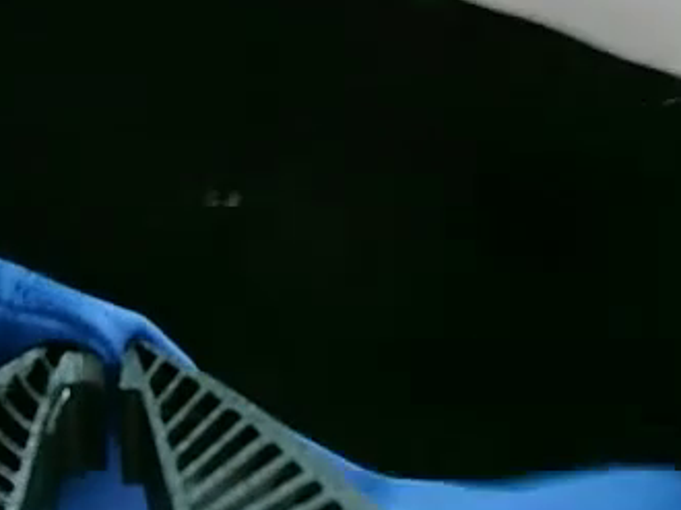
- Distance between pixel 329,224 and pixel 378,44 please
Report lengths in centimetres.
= 8.6
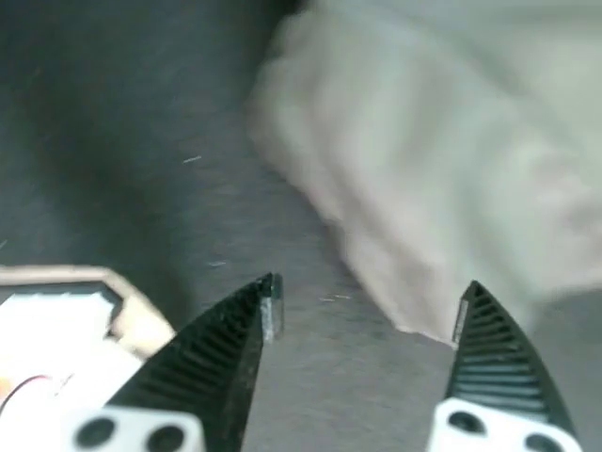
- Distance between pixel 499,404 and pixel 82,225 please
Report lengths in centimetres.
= 16.4
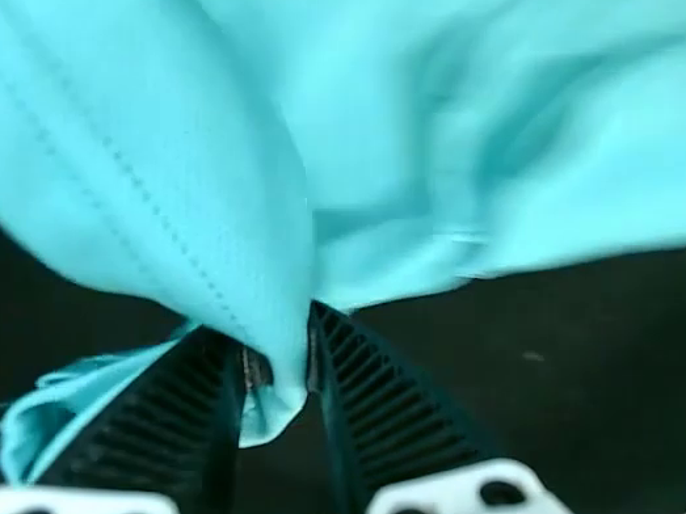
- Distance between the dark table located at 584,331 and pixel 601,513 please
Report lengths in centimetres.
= 8.0
